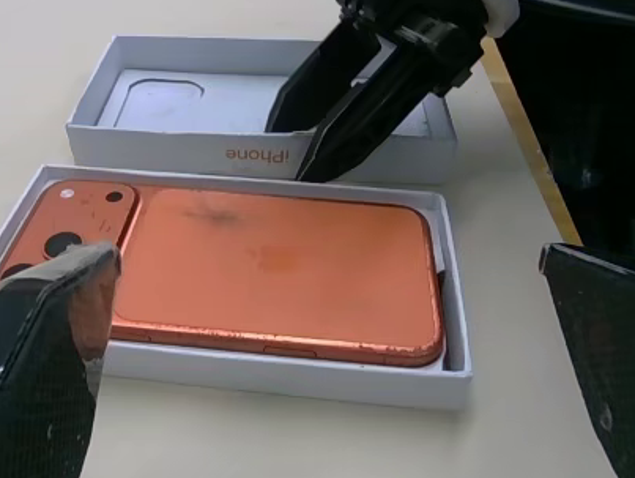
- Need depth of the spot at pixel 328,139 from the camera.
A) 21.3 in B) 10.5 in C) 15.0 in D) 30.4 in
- B)
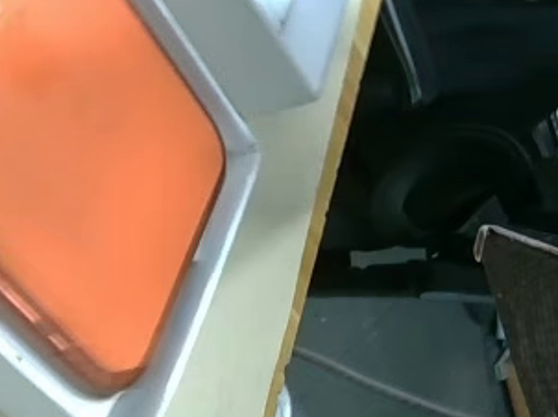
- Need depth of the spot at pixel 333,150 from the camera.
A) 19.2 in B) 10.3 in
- B)
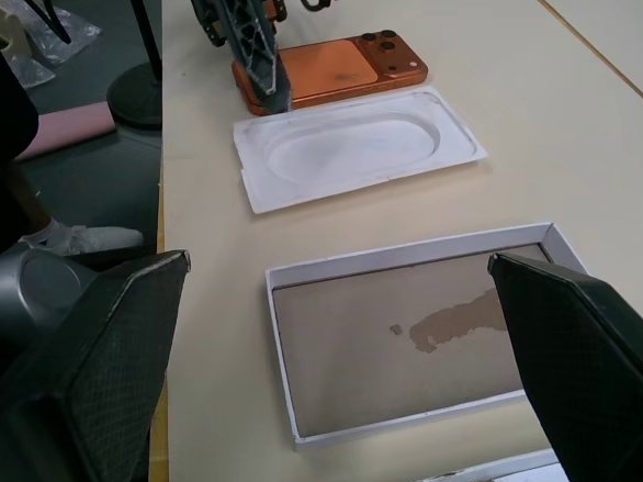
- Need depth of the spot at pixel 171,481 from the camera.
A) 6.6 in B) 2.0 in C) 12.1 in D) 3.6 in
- A)
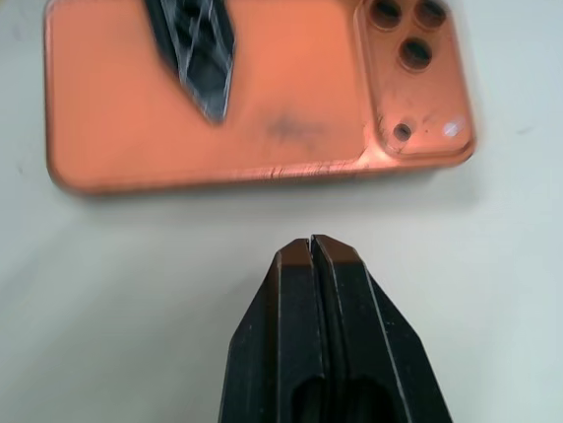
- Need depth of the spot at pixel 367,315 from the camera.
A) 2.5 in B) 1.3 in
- A)
